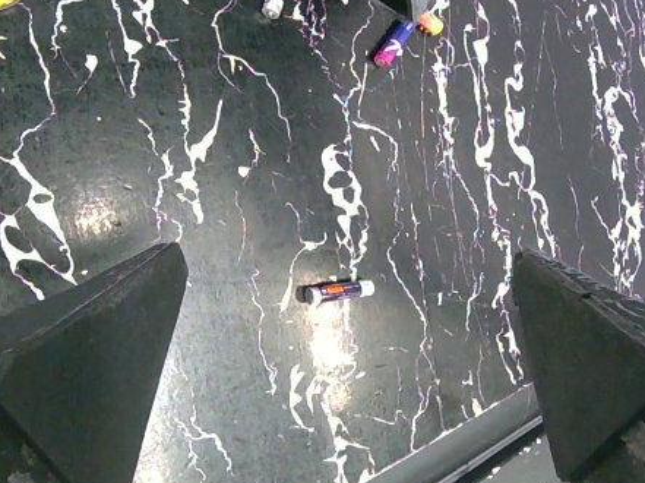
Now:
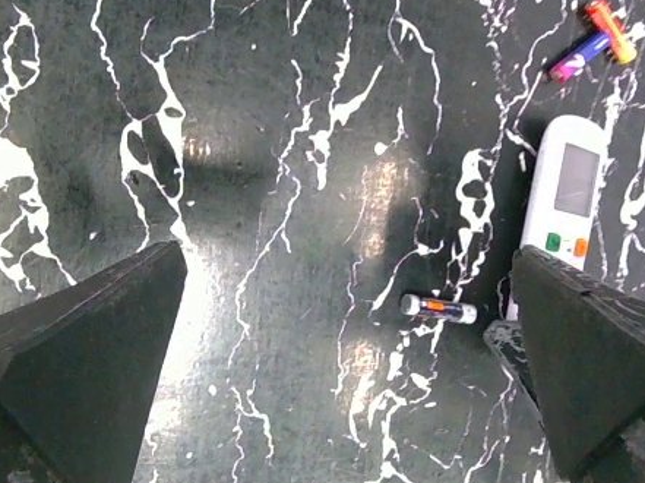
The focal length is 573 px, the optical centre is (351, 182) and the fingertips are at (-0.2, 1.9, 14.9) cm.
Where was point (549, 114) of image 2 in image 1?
[385, 96]
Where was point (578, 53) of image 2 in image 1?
[393, 37]
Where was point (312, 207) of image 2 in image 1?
[197, 240]
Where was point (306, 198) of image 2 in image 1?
[189, 234]
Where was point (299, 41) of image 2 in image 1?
[139, 101]
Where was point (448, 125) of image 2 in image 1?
[298, 132]
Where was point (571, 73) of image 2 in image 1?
[393, 56]
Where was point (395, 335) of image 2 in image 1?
[309, 326]
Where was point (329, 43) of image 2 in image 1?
[168, 94]
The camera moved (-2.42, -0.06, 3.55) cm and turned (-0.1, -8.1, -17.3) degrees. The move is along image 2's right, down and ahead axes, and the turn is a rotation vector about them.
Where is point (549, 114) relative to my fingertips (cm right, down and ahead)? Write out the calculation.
In image 1: (385, 96)
Lens distortion: small
Corrected for the turn = (385, 96) rotated by (0.1, 8.1, 17.3) degrees = (491, 120)
Disparity in x = 491 - 549 = -58 px
Pixels from centre = 491 - 351 = 140 px
Depth = (focal length * move right - pixels from centre * move ahead) / disparity = (573 * (-2.42) - 140 * 3.55) / (-58) = (-1386.66 - 497) / (-58) = -1883.66 / (-58) = 32.5 cm
Right of the camera = (x - centre x) * depth / focal length = (549 - 351) * 32.5 / 573 = 11.2 cm
Down from the camera = (y - centre y) * depth / focal length = (114 - 182) * 32.5 / 573 = -3.9 cm
Offset = (right, down, depth) - fingertips = (11.2, -3.9, 32.5) - (-0.2, 1.9, 14.9) = (11.4, -5.8, 17.6) cm
If I closed now, would that point be between the fingertips? no
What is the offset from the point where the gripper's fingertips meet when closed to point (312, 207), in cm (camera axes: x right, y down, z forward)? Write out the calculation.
In image 1: (197, 240)
Lens distortion: small
Corrected for the turn = (197, 240) rotated by (0.1, 8.1, 17.3) degrees = (270, 202)
Disparity in x = 270 - 312 = -42 px
Pixels from centre = 270 - 351 = -81 px
Depth = (focal length * move right - pixels from centre * move ahead) / disparity = (573 * (-2.42) - (-81) * 3.55) / (-42) = (-1386.66 - (-287.55)) / (-42) = -1099.11 / (-42) = 26.2 cm
Right of the camera = (x - centre x) * depth / focal length = (312 - 351) * 26.2 / 573 = -1.8 cm
Down from the camera = (y - centre y) * depth / focal length = (207 - 182) * 26.2 / 573 = 1.1 cm
Offset = (right, down, depth) - fingertips = (-1.8, 1.1, 26.2) - (-0.2, 1.9, 14.9) = (-1.6, -0.8, 11.3) cm
If I closed now, would that point be between the fingertips? no
